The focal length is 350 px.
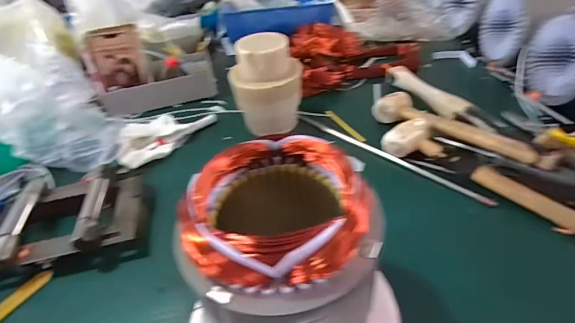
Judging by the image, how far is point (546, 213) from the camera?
0.41m

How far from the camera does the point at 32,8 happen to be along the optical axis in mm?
660

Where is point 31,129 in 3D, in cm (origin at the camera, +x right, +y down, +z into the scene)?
(-36.9, -4.6, 50.1)

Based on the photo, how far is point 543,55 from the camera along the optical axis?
2.026 ft

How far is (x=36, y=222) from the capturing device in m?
0.50

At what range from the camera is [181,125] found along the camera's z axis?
2.008ft

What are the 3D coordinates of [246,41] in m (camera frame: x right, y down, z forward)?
(-0.061, -0.182, 0.526)

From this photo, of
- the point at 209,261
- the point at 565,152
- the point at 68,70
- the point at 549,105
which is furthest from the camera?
the point at 549,105

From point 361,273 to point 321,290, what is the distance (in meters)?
0.03

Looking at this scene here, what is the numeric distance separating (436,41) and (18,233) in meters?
0.90

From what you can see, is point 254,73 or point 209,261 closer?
point 209,261

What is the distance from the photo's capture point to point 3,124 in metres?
0.46

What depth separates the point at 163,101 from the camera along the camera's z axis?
0.71 m

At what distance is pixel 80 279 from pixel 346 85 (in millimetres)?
570

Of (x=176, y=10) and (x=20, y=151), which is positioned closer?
(x=20, y=151)

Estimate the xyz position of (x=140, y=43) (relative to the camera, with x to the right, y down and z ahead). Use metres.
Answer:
(-0.291, -0.234, 0.688)

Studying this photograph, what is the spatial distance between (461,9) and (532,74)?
28.5 cm

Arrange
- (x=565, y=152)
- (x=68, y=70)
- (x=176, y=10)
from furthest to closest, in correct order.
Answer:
1. (x=176, y=10)
2. (x=68, y=70)
3. (x=565, y=152)

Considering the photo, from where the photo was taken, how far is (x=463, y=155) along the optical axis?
471 mm

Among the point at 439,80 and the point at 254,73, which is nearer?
the point at 254,73

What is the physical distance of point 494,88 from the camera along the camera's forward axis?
738mm

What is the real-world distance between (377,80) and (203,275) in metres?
0.59

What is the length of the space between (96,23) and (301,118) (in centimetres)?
45.9
